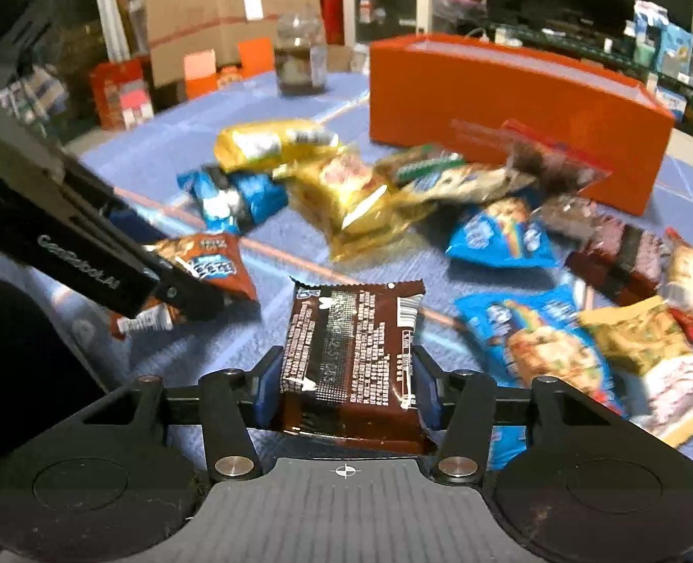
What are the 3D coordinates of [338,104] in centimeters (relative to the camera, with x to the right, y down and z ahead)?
(-1.2, -24.3, 48.1)

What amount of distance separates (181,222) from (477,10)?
1739 millimetres

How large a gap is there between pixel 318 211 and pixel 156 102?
66.39 inches

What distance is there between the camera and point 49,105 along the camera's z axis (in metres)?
1.08

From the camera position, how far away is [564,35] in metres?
1.15

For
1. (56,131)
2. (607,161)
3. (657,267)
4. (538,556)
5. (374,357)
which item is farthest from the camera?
(56,131)

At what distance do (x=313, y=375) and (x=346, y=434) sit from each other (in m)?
0.02

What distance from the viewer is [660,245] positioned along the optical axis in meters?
0.20

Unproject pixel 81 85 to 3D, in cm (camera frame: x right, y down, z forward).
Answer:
(-168.4, -121.4, 171.6)

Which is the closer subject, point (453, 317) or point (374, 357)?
point (374, 357)

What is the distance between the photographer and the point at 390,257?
239 mm

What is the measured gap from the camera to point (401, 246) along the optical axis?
246 millimetres

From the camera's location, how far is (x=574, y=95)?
0.784ft

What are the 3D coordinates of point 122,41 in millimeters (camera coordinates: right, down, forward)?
(-1241, -1303, 1505)

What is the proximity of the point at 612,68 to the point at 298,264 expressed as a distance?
1.68m

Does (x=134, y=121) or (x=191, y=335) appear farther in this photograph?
(x=134, y=121)

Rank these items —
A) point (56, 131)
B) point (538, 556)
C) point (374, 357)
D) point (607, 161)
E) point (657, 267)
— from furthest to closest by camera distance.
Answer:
point (56, 131) → point (607, 161) → point (657, 267) → point (374, 357) → point (538, 556)

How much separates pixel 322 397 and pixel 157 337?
0.413 ft

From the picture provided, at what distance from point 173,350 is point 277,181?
16.0 cm

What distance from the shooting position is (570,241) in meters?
0.24

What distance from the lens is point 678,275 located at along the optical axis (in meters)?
0.19

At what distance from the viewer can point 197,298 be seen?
17.2cm

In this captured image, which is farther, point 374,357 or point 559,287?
point 559,287
